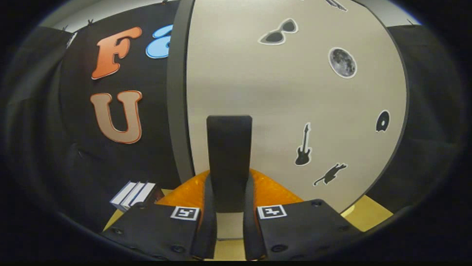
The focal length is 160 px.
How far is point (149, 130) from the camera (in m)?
0.607
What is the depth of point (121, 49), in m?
0.561
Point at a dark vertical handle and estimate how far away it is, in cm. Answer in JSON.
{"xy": [228, 128], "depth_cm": 11.0}
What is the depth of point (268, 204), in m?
0.078
